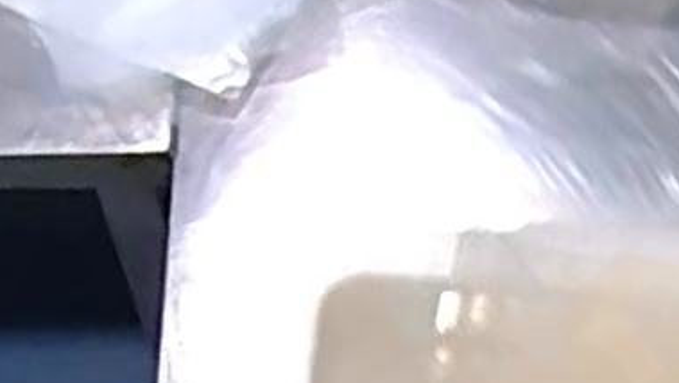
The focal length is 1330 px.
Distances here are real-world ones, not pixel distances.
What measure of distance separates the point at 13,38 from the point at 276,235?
0.203 metres

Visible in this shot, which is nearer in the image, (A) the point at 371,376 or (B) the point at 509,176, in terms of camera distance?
(A) the point at 371,376

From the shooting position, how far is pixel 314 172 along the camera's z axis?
0.757 m

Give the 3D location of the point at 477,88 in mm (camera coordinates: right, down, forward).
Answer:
(81, -61, 791)

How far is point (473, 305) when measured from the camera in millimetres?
531

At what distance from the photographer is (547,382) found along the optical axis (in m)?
0.505

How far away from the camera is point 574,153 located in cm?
77.2

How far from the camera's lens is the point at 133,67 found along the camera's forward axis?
30.29 inches

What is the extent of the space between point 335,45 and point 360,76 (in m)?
0.024

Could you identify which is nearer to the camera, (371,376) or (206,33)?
(371,376)

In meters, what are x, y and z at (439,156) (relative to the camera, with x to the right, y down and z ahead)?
(0.057, -0.020, 0.770)

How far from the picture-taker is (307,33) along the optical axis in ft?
2.586

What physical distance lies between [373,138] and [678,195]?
174 mm

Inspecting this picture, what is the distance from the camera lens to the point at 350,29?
2.605ft

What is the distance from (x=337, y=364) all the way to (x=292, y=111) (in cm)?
27.5

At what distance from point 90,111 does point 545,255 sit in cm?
34.0

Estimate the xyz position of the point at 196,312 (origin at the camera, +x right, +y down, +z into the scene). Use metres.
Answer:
(-0.077, 0.065, 0.723)

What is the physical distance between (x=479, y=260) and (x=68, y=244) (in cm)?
38.1

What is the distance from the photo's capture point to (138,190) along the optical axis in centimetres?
78.0

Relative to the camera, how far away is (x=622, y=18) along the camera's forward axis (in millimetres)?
815
